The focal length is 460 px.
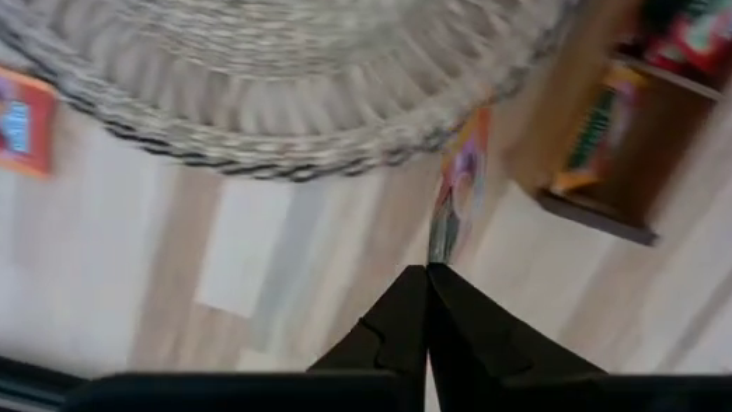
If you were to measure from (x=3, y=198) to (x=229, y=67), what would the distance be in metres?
0.186

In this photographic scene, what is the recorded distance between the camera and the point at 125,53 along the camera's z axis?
271 millimetres

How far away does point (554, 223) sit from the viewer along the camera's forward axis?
0.302 m

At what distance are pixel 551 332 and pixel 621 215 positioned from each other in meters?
0.125

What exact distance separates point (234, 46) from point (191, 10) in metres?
0.030

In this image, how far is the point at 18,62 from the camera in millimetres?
278

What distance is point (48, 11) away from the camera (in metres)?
0.264

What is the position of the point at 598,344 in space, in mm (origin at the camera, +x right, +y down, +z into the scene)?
(179, 106, 340)

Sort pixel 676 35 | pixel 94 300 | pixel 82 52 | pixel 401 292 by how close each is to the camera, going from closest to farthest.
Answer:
1. pixel 401 292
2. pixel 676 35
3. pixel 82 52
4. pixel 94 300

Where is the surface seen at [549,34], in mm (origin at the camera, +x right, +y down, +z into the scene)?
(105, -99, 255)

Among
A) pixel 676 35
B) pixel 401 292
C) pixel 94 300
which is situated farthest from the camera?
pixel 94 300

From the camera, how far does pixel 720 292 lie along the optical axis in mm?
318

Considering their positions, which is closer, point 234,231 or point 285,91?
point 285,91

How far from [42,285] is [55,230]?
0.049 m

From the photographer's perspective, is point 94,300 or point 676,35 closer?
point 676,35

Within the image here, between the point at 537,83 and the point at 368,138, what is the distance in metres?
0.107

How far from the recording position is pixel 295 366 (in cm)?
35.9

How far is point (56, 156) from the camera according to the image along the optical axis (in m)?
0.301

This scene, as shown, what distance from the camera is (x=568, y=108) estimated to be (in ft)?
0.779

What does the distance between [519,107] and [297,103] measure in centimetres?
13.5

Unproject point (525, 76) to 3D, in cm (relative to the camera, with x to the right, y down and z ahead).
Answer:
(9.5, -7.7, 26.6)

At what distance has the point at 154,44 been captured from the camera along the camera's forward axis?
0.880 feet

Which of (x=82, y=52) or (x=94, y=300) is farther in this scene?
(x=94, y=300)
